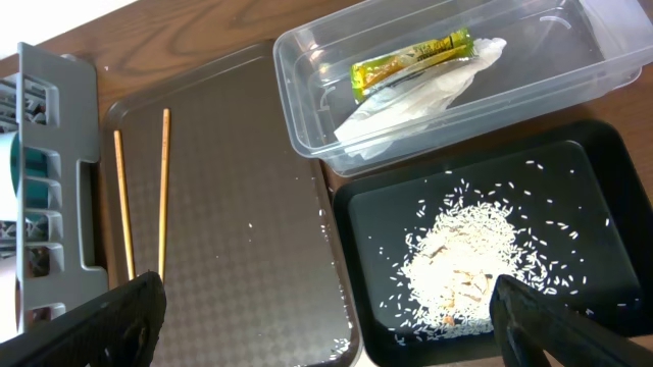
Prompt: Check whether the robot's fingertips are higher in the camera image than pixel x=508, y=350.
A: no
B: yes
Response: B

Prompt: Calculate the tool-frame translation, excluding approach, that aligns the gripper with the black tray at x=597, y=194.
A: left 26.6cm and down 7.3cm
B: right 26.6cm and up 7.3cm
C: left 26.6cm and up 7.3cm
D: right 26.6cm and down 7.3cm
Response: D

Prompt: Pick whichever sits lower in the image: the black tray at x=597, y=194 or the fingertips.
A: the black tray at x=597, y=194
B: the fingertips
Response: B

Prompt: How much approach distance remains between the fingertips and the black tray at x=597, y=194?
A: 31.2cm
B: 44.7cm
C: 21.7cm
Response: C

